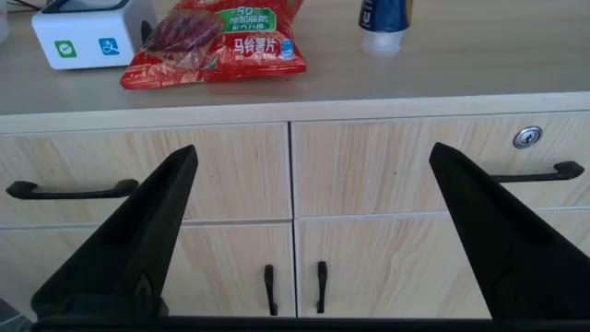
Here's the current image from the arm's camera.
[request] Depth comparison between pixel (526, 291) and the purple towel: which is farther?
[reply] Purple towel not visible.
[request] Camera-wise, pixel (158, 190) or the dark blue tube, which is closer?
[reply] Pixel (158, 190).
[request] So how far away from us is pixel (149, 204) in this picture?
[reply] 86 millimetres.
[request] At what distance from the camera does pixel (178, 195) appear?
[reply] 101 millimetres.
